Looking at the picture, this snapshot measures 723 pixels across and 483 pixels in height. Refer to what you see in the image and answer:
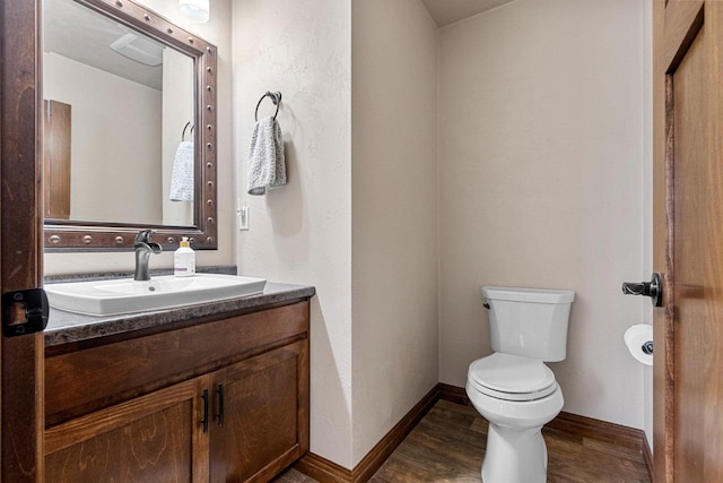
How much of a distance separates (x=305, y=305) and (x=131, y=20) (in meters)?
1.44

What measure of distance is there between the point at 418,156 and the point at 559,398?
4.43ft

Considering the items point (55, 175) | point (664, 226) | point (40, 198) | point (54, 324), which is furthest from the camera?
point (55, 175)

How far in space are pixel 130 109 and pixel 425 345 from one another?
192cm

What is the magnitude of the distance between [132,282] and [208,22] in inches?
53.2

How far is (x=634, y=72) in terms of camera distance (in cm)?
174

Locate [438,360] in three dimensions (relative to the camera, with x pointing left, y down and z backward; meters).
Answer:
(-0.50, 0.77, -2.27)

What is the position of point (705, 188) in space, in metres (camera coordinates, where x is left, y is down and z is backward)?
(-0.48, -0.07, -0.49)

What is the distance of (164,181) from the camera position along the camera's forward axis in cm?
166

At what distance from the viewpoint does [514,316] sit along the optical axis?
1.85 m

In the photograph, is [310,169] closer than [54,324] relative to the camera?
No

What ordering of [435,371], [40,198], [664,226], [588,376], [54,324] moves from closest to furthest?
[40,198] → [664,226] → [54,324] → [588,376] → [435,371]

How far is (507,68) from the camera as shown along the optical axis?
2.06m

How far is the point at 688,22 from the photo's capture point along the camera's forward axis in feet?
1.77

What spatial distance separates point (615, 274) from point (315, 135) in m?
1.64

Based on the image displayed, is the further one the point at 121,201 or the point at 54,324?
the point at 121,201

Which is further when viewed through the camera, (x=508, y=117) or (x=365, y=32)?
(x=508, y=117)

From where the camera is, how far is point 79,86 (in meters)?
1.39

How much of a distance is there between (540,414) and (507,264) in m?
0.90

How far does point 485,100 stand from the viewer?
2.13 meters

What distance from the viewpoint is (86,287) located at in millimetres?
1209

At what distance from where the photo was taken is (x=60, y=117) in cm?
133

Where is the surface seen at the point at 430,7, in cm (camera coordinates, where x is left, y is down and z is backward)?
(-41, -139, -209)
